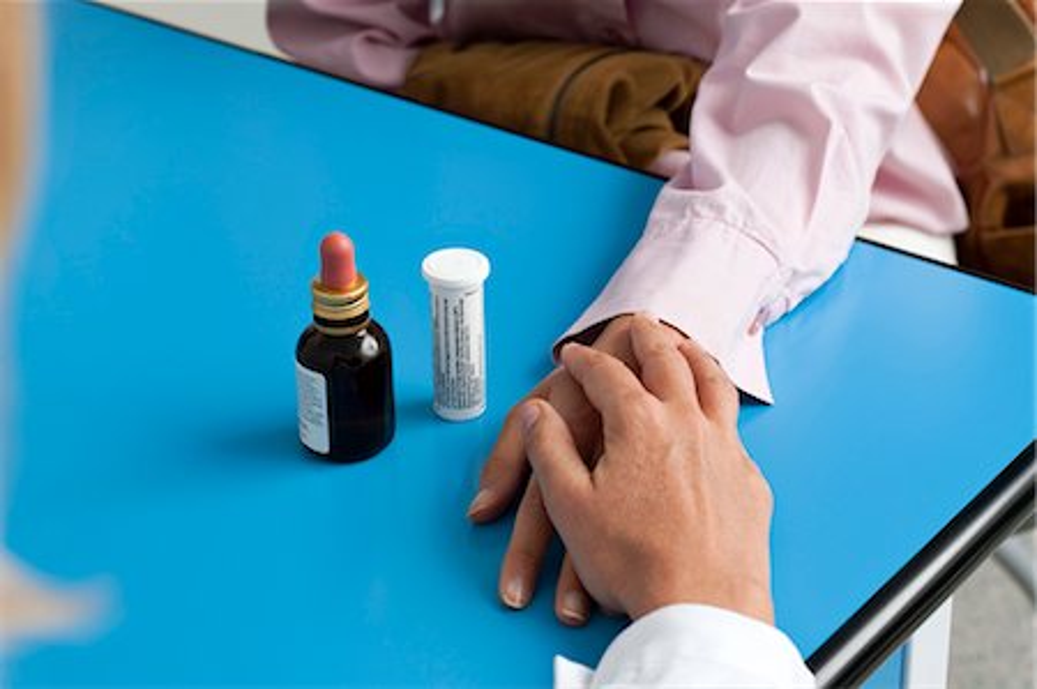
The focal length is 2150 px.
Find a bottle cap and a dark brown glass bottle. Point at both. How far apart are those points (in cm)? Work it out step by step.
Bottle cap: pixel (455, 268), depth ~ 93.1 cm
Dark brown glass bottle: pixel (344, 365), depth ~ 89.3 cm
Offset in the image plane ~ 6.1 cm
Depth offset = 93.1 - 89.3 = 3.8 cm
Distance = sqrt(offset in the image plane**2 + depth offset**2) = sqrt(6.1**2 + 3.8**2) = 7.2 cm
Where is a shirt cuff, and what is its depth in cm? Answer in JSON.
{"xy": [699, 284], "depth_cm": 100.1}
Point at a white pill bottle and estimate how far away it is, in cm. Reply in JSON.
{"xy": [457, 330], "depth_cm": 93.7}
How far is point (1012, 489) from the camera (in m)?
0.933
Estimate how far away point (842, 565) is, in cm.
88.3
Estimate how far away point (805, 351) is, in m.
1.021
